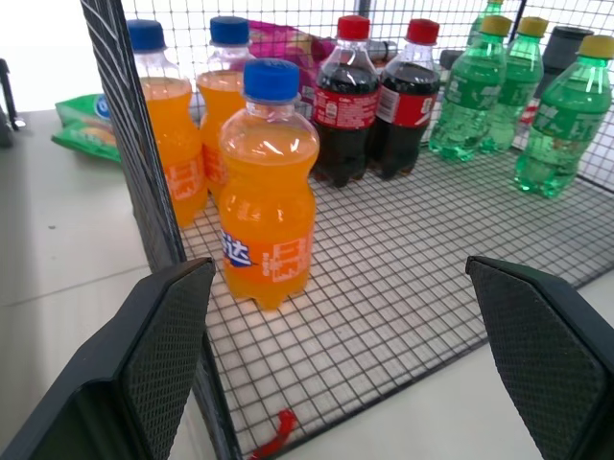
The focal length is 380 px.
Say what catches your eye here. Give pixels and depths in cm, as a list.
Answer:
- rack stand orange soda bottles (267, 182): 21.1 cm

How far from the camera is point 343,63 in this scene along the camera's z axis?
1.111 ft

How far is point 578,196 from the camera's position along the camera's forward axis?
16.84 inches

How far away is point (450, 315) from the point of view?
0.278 metres

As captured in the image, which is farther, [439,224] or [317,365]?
[439,224]

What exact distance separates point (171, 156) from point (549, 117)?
1.181 feet

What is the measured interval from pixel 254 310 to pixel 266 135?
129 mm

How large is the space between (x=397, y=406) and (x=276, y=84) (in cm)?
19.2

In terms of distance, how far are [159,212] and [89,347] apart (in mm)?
67

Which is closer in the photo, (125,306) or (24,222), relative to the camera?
(125,306)

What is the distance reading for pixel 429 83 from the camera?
0.359 meters

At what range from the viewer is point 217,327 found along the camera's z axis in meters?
0.259

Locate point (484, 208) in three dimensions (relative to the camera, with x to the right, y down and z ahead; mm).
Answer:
(185, -24, 395)

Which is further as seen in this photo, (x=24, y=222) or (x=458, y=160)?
(x=458, y=160)

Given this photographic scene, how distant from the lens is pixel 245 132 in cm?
20.4

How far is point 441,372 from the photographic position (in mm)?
240

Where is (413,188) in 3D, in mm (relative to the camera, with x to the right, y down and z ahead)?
(117, -47, 416)

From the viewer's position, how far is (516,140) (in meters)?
0.529
